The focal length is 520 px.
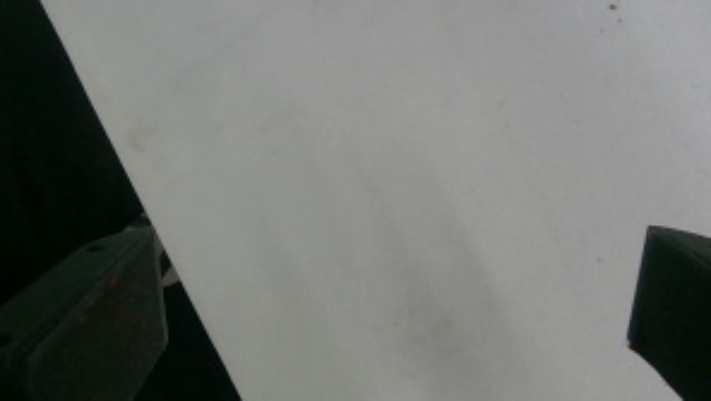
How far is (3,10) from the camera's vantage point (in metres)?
0.320

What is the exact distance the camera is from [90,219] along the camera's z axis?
12.96 inches

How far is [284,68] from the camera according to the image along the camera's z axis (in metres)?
0.196

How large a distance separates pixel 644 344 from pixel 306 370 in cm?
12.7

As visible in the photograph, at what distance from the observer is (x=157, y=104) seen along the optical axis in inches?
7.93

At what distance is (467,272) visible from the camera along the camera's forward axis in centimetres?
18.7

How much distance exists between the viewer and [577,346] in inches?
7.19

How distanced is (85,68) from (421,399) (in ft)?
0.594

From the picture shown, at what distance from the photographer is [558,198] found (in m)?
0.184

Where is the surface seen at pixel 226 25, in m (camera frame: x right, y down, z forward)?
(-0.049, -0.066, 0.199)

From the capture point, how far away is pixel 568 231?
0.184m

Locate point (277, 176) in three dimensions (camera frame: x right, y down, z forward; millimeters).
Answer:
(-29, -9, 196)

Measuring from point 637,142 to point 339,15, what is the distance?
0.377ft

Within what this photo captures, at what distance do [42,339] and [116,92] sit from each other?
0.538ft

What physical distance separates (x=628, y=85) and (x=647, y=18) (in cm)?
2.4

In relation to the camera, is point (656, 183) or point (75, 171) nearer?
point (656, 183)

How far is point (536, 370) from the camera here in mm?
184

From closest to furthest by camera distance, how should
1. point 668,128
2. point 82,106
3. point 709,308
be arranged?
point 709,308 < point 668,128 < point 82,106

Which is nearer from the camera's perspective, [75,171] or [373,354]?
[373,354]

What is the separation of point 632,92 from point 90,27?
20.4 centimetres

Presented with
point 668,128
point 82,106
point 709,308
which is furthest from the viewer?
point 82,106

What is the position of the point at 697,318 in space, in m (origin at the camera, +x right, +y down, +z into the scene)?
(0.053, 0.018, 0.081)

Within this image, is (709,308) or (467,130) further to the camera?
(467,130)
